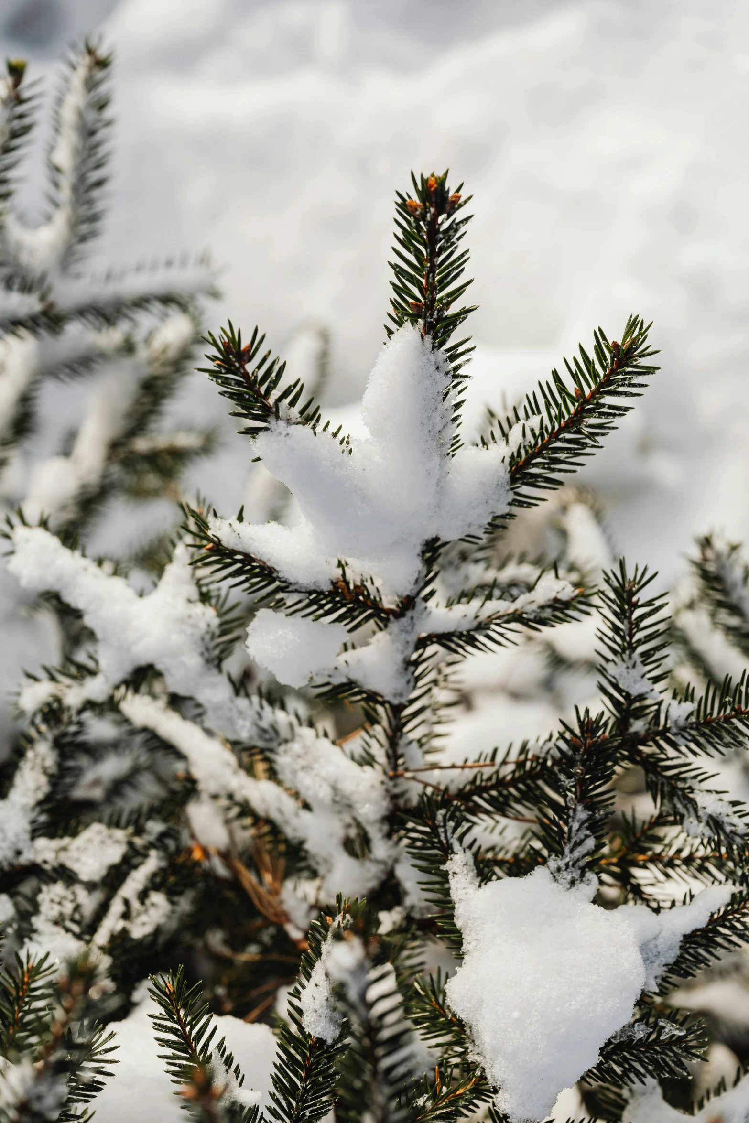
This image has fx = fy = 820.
Prompt: gripper aperture needed for the evergreen sprig at (430, 264)? No need to be exact.
Response: 28 mm.

Prompt: Determine whether the clump of snow at (300, 774) is narrower than 70 mm. (yes/no)
Response: Yes.

Prompt: How wide is the conifer branch at (573, 412) from the gripper's point of view? No need to be exact.
Response: 33 mm.

